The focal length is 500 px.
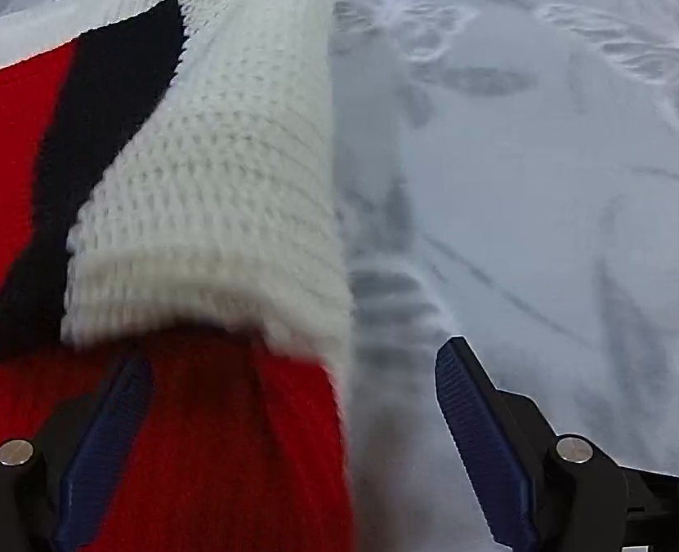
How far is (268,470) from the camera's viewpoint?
4.61 inches

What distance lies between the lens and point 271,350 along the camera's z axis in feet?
0.38

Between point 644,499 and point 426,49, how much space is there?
191 millimetres

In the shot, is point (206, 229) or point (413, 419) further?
point (413, 419)

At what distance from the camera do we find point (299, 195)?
0.12 meters

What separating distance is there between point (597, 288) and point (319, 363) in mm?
95

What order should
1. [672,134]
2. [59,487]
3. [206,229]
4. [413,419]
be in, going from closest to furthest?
[59,487] → [206,229] → [413,419] → [672,134]

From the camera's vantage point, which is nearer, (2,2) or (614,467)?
(614,467)

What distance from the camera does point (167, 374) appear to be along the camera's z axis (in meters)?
0.13

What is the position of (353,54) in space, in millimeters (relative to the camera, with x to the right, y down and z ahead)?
(7, -94, 201)

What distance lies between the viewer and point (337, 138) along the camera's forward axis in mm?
180

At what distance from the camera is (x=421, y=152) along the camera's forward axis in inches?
6.93

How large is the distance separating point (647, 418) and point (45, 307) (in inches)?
7.06

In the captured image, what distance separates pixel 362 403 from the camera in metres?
0.14

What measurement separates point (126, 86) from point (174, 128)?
7.0cm

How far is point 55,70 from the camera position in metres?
0.18

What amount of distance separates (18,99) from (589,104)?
243 mm

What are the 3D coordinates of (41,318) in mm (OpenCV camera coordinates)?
(-84, 14, 126)

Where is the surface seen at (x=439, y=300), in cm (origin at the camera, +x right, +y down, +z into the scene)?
(3.0, 0.8, 15.1)

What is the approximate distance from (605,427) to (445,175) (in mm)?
99

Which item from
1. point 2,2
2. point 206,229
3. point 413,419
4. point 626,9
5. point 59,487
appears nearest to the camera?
point 59,487

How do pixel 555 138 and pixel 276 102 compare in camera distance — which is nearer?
pixel 276 102

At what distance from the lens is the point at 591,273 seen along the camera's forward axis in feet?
0.50
